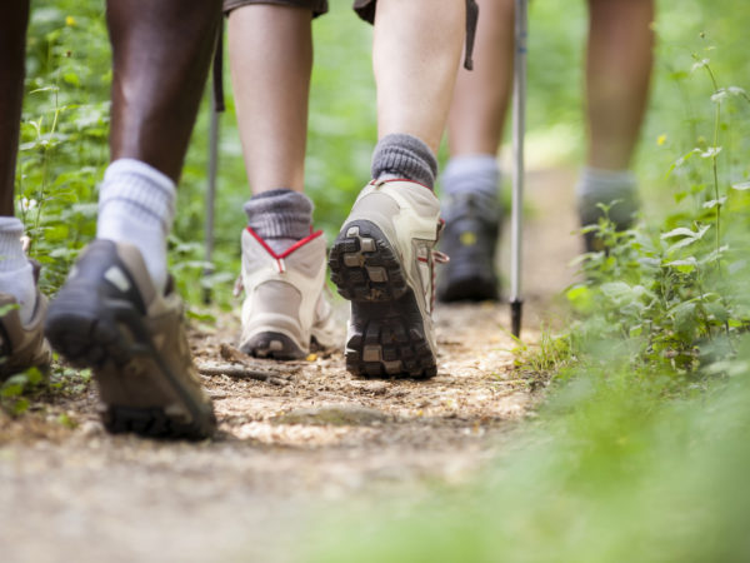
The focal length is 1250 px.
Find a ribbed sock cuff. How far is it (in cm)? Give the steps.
Position in the image: (138, 193)
Edge pixels: (104, 177), (174, 209)
Size in pixels = √((174 − 104)² + (209 − 177)²) = 77 px
Real size ≈ 8.2 cm
Depth = focal length × real size / size in pixels = 1250 × 8.2 / 77 = 133.1 cm
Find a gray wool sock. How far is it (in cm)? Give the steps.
Position in the image: (404, 160)
Edge pixels: (374, 152), (436, 169)
Size in pixels = √((436 − 374)² + (169 − 152)²) = 64 px
Real size ≈ 8.9 cm
Depth = focal length × real size / size in pixels = 1250 × 8.9 / 64 = 173.8 cm
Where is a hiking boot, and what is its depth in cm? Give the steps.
Position in the image: (129, 345)
Edge pixels: (81, 255), (181, 436)
Size in pixels = √((181 − 81)² + (436 − 255)²) = 207 px
Real size ≈ 21.1 cm
Depth = focal length × real size / size in pixels = 1250 × 21.1 / 207 = 127.4 cm
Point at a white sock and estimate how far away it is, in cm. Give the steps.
Position in the image: (138, 212)
Edge pixels: (121, 159), (161, 290)
Size in pixels = √((161 − 121)² + (290 − 159)²) = 137 px
Real size ≈ 14.6 cm
Depth = focal length × real size / size in pixels = 1250 × 14.6 / 137 = 133.2 cm
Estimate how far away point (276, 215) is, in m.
1.940
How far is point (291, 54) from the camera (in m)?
1.986
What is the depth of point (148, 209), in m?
1.337
